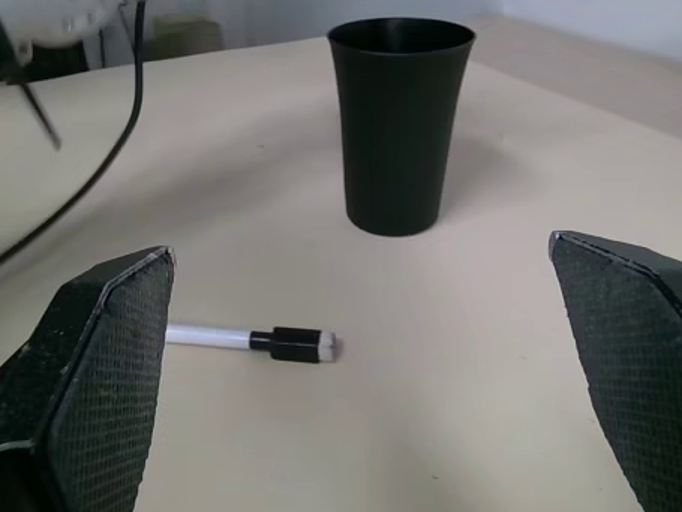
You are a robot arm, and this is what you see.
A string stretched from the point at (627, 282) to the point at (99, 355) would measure 6.8 cm.
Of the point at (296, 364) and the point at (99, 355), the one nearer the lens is the point at (99, 355).
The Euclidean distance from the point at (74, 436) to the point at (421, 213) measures 31.9 cm.
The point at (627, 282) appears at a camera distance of 8.2 cm.
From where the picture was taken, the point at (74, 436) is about 6.1 cm away.
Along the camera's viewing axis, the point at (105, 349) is 6.9 cm out.
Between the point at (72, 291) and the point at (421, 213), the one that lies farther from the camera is the point at (421, 213).
